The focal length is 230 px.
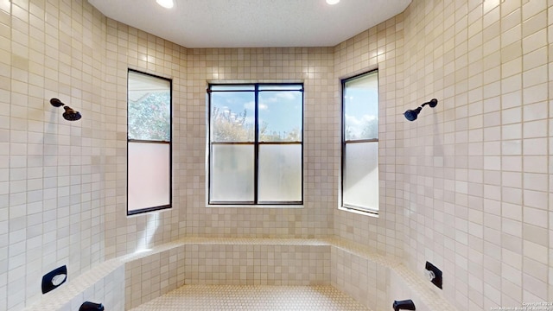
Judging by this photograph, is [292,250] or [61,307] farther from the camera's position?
[292,250]

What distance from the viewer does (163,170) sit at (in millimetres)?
2379

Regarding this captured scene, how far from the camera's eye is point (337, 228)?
242 cm

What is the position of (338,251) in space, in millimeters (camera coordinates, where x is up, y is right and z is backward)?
(-947, 607, -2215)

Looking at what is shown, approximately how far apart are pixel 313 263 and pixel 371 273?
1.89 feet

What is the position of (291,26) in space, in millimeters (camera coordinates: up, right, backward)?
(1206, 141, -2104)

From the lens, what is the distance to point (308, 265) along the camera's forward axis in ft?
7.55

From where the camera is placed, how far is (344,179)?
2.45m

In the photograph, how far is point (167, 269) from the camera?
86.7 inches

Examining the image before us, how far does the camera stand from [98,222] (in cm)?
192

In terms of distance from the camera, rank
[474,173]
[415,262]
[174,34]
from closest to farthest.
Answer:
[474,173] → [415,262] → [174,34]

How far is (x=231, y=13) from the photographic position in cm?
193

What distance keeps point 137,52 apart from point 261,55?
1.22 meters

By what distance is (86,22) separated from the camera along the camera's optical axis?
5.99 ft

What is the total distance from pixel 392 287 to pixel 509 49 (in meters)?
1.72

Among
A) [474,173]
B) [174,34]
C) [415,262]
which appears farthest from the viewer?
[174,34]

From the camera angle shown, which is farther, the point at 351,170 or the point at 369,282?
the point at 351,170

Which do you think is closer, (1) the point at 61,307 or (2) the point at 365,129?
(1) the point at 61,307

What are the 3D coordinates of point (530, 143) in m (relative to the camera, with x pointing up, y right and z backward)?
(0.05, 1.10, -0.97)

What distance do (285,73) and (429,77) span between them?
1367 millimetres

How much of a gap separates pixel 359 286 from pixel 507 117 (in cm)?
171

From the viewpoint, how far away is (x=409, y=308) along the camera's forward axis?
1528mm

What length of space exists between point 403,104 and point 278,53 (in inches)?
54.9
